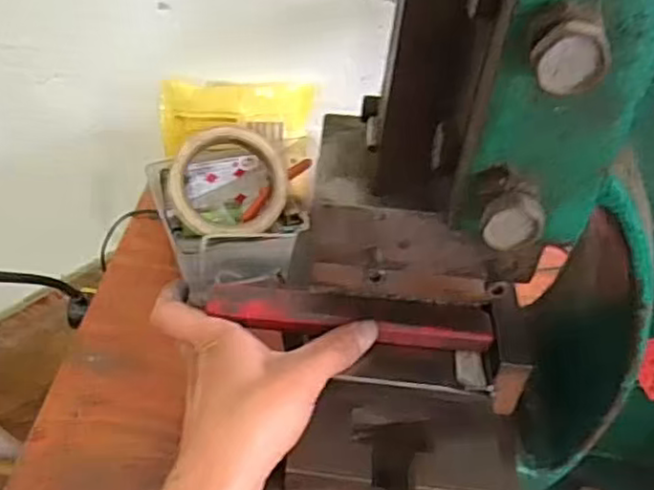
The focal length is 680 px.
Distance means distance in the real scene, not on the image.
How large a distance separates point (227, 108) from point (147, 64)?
0.285ft

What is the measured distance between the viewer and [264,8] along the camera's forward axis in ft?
1.916

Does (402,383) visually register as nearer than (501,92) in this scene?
No

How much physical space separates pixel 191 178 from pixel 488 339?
1.045 ft

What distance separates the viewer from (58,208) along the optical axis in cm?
74.7

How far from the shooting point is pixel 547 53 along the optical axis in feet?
0.577

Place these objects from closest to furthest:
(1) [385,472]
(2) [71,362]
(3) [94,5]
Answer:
(1) [385,472] → (2) [71,362] → (3) [94,5]

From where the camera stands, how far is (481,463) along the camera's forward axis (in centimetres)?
33.1

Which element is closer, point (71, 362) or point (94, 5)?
point (71, 362)

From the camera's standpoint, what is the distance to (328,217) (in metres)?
0.300

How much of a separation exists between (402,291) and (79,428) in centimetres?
23.3

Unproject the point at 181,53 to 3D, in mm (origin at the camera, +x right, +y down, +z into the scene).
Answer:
(-133, -174, 609)

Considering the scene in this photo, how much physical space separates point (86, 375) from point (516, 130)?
0.367m

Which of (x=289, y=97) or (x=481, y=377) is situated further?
(x=289, y=97)

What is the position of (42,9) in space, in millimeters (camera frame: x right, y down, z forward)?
(-259, -214, 600)

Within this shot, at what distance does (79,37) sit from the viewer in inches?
24.11

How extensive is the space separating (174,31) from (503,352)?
1.331ft

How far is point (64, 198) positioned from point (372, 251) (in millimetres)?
531

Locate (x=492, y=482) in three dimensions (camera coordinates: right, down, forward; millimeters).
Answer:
(78, 114, 328)

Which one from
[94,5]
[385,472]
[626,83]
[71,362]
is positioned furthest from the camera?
[94,5]

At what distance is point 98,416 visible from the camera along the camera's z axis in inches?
17.33

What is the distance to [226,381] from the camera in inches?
12.42

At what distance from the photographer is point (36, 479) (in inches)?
15.94
